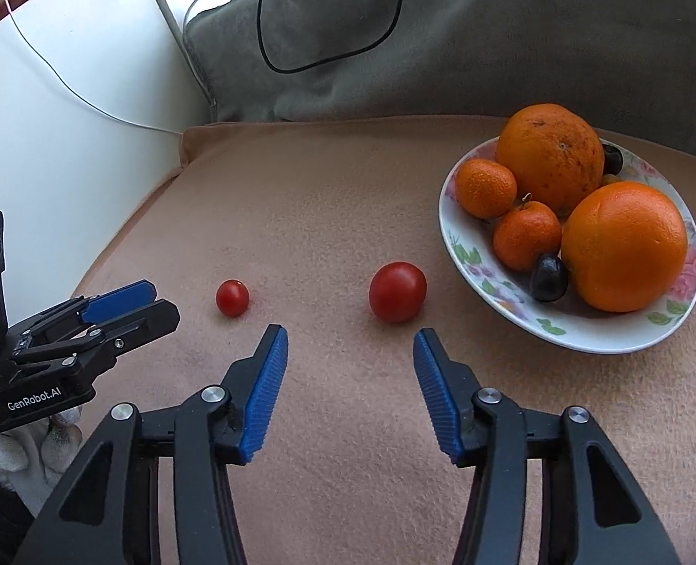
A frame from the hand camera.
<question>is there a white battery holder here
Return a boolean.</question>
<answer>false</answer>
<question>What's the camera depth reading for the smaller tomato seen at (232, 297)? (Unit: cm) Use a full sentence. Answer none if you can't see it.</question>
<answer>The smaller tomato seen at (232, 297) sits 21.0 centimeters from the camera.</answer>
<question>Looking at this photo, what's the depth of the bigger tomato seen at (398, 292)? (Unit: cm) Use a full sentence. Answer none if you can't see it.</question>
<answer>Measured from the camera, the bigger tomato seen at (398, 292) is 16.3 centimeters away.</answer>
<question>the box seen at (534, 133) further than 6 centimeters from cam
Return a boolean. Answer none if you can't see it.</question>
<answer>none</answer>
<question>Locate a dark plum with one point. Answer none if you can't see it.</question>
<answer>(548, 279)</answer>
